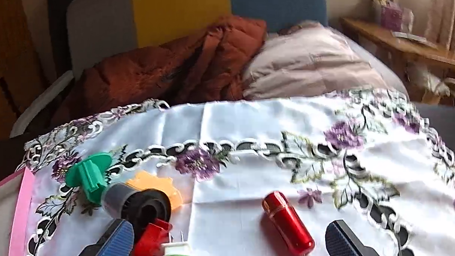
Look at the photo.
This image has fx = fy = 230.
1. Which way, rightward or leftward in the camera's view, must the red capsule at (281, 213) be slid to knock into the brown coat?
Leftward
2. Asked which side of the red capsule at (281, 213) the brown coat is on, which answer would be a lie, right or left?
Right
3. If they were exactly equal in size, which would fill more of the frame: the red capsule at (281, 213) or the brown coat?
The red capsule
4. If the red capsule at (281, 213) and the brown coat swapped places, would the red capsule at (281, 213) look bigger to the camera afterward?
No
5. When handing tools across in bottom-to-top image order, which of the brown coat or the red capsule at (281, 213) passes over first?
The red capsule
